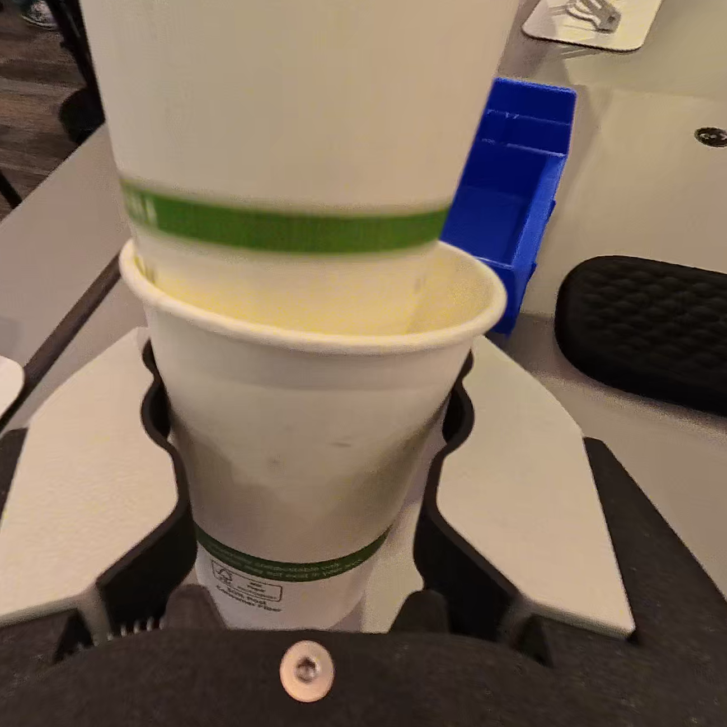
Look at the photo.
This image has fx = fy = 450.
Which object lies further away from the lens, the spot at pixel <170, 53> or the spot at pixel <621, 372>?

the spot at pixel <621, 372>

What is the range offset of the spot at pixel <36, 55> behind the spot at pixel <1, 369>?

~171.8 cm

How far is the spot at pixel <558, 442> from where the picture was taken?

~9.2 cm

camera to the spot at pixel <266, 156> distance pls

~6.0 cm

Kindly provide the distance between the spot at pixel <142, 22> and the spot at pixel <558, 442>.

~9.5 cm

Range to the spot at pixel <142, 22>?

~5.3 cm

